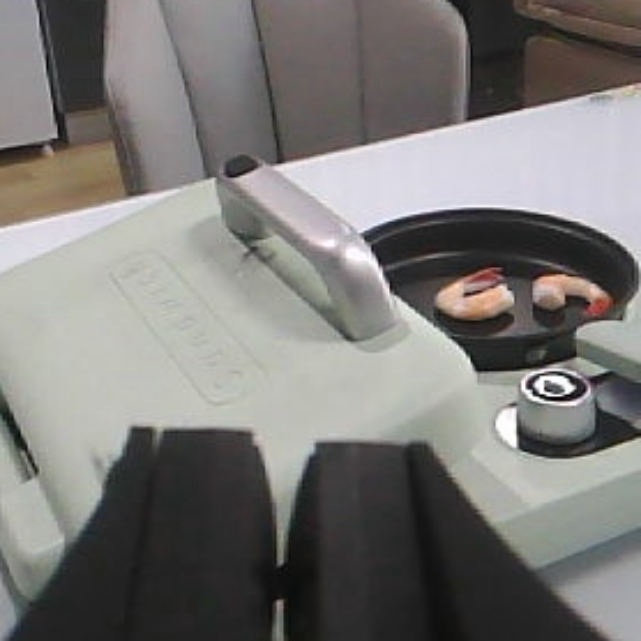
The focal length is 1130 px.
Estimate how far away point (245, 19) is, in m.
1.487
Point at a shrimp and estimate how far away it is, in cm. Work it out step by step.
Pixel: (478, 298)
Edge pixels: (441, 311), (505, 286)
Size in pixels = √((505 − 441)² + (311 − 286)²) = 69 px
Real size ≈ 3.9 cm
Distance from the camera = focal length × real size ÷ size in pixels = 1130 × 3.9 ÷ 69 = 63.9 cm
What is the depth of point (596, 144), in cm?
101.5
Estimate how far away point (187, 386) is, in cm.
46.0
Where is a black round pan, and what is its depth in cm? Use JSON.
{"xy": [436, 247], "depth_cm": 68.1}
